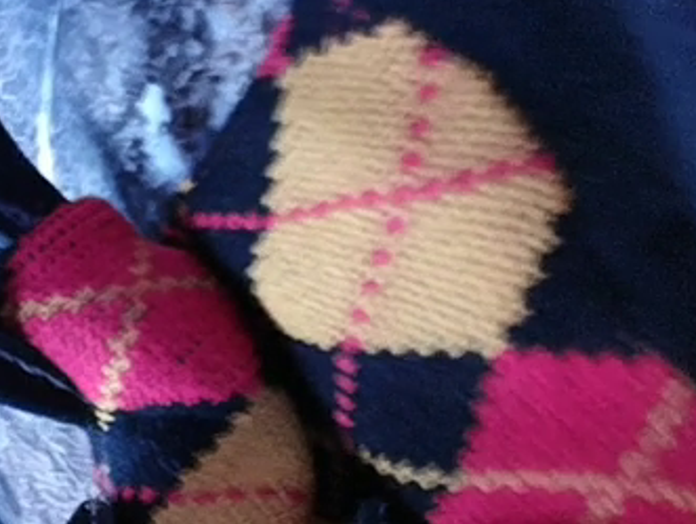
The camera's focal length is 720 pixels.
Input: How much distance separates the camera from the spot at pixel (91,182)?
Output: about 0.123 metres
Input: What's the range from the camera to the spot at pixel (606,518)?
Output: about 0.070 metres
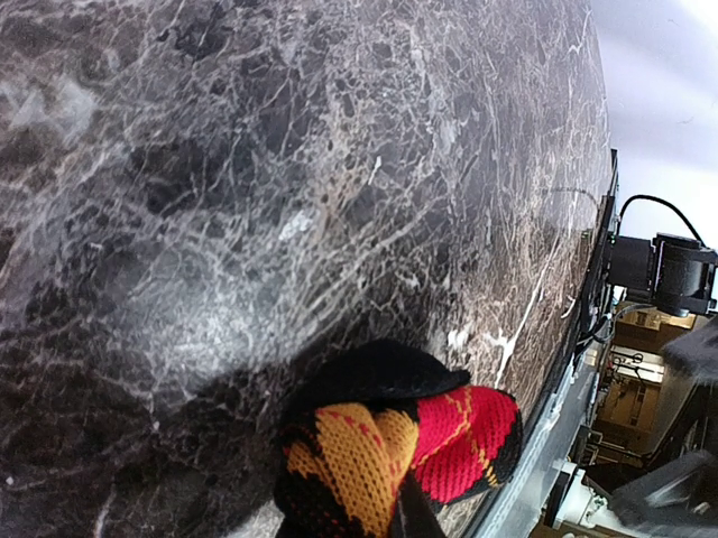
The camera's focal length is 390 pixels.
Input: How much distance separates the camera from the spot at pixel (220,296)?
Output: about 0.073 metres
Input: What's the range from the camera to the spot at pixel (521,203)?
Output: about 0.179 metres
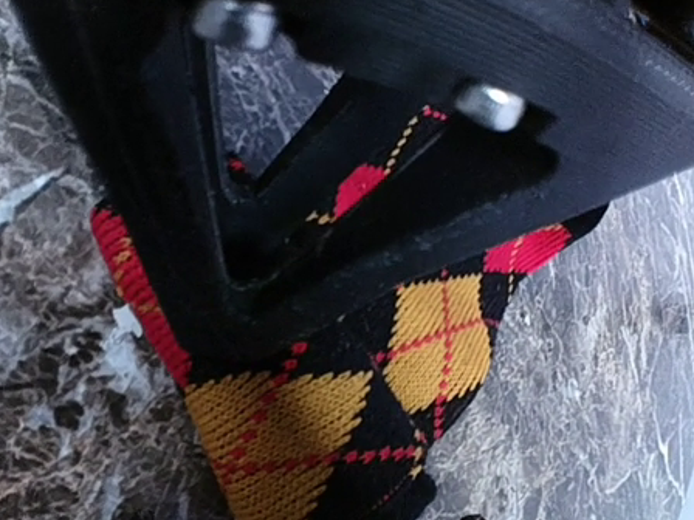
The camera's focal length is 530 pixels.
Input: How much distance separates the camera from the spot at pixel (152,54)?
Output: about 0.033 metres
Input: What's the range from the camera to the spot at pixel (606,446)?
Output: about 0.241 metres
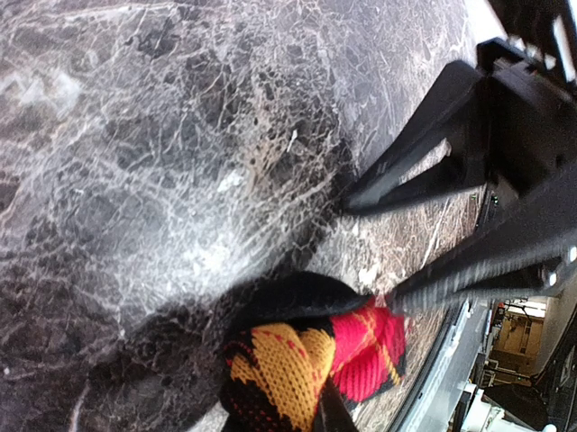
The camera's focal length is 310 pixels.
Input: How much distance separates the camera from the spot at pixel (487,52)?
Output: about 0.103 metres
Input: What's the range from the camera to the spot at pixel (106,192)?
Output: about 0.064 metres
